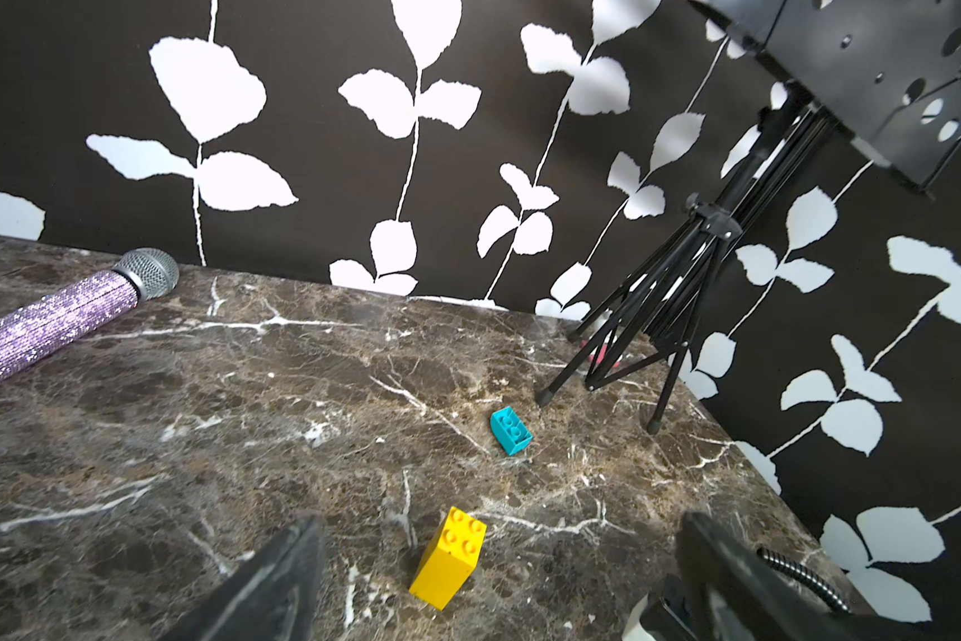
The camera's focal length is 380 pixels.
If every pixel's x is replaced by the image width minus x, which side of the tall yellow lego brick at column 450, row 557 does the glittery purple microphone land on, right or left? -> right
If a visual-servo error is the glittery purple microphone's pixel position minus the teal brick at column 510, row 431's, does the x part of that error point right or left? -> left
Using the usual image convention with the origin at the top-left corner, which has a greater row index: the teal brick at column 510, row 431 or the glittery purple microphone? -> the teal brick
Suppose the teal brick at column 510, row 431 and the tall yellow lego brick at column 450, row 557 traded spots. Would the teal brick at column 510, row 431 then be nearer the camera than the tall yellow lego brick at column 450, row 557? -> yes
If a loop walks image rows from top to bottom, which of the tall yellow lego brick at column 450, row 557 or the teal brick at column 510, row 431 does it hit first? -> the teal brick
